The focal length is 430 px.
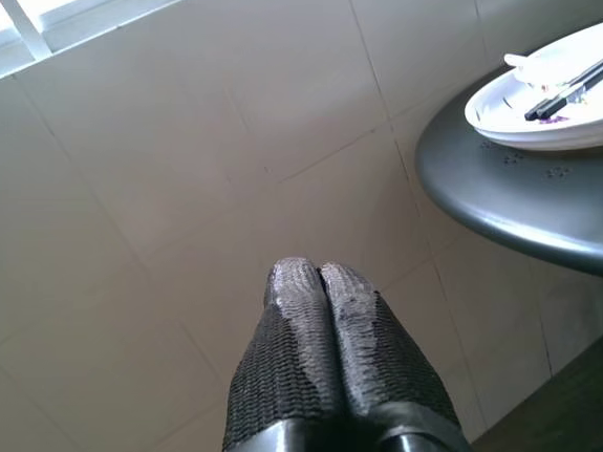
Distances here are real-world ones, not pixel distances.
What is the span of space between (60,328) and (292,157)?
34.3 centimetres

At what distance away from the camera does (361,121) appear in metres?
0.581

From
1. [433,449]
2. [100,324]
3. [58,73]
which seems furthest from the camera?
[100,324]

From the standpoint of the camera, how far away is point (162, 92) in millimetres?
465

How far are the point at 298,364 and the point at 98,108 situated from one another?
460 millimetres

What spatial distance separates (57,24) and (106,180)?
0.194 meters

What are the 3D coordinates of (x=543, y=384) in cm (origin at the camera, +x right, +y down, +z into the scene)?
(53.4, 35.0, 94.0)

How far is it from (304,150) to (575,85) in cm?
31.9

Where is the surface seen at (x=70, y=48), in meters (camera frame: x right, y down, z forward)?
(-0.230, -0.177, 0.420)

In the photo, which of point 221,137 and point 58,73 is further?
point 221,137

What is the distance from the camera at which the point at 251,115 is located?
514 millimetres

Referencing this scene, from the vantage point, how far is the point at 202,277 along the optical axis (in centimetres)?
53.8

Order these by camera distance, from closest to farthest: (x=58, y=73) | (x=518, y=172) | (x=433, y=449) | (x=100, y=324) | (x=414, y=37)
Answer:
(x=433, y=449), (x=518, y=172), (x=58, y=73), (x=100, y=324), (x=414, y=37)

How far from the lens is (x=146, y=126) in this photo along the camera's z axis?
466 millimetres

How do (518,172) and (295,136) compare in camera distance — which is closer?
(518,172)

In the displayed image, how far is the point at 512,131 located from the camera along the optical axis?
0.340 metres

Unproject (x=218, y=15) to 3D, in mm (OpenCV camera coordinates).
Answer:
(-92, -233, 471)

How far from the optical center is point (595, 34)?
1.379 feet

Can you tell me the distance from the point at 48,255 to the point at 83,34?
0.852 ft

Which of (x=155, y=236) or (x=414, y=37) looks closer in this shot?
(x=155, y=236)

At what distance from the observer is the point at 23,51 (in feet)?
1.551

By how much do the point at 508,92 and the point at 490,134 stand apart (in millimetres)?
100

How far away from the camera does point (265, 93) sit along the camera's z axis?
0.516m
